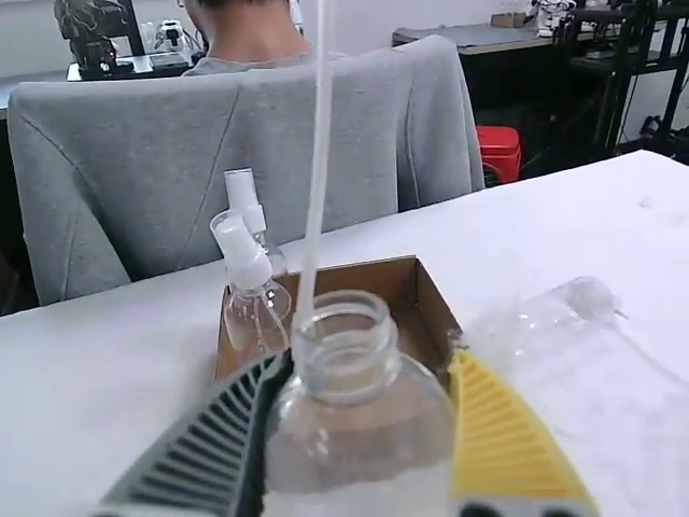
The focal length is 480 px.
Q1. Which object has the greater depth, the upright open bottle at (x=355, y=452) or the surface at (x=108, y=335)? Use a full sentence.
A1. Looking at the upright open bottle at (x=355, y=452) and the surface at (x=108, y=335), the one further back is the surface at (x=108, y=335).

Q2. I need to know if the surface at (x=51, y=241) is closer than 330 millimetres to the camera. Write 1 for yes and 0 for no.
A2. 0

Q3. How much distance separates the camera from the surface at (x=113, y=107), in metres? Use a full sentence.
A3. The depth of the surface at (x=113, y=107) is 0.461 metres.

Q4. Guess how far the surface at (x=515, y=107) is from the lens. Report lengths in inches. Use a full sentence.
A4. In camera coordinates, the surface at (x=515, y=107) has a depth of 81.9 inches.

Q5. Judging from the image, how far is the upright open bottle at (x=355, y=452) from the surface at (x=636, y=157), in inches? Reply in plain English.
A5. Straight-line distance, the upright open bottle at (x=355, y=452) to the surface at (x=636, y=157): 29.0 inches.

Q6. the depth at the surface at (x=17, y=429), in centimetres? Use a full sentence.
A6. From the lens, the surface at (x=17, y=429) is about 36.9 centimetres away.

